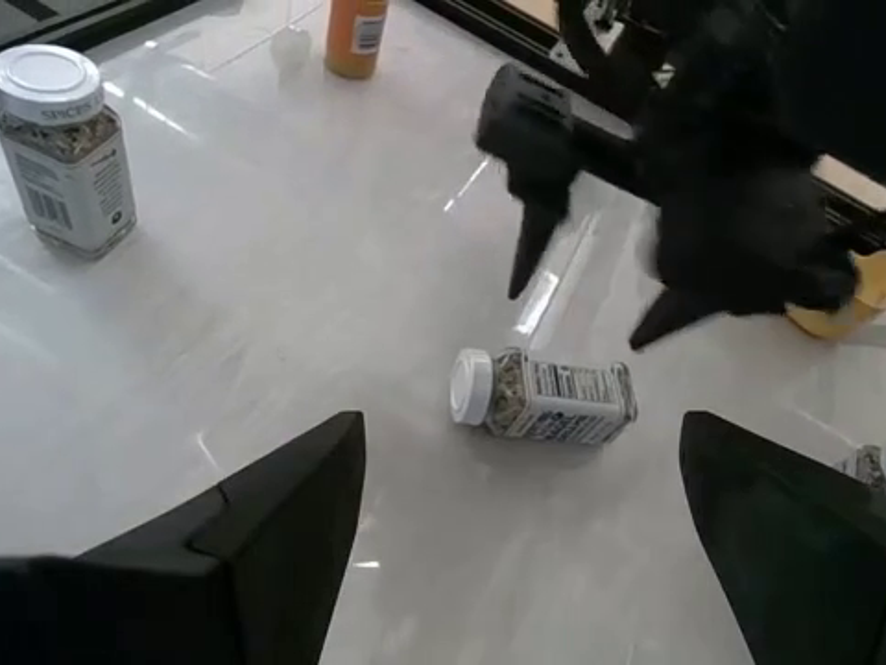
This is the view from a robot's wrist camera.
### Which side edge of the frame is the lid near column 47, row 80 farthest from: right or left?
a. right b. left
a.

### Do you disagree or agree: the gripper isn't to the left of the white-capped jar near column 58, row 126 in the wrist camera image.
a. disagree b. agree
b.

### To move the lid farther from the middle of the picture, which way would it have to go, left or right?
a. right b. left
b.

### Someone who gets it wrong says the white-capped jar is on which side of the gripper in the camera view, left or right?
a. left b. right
b.

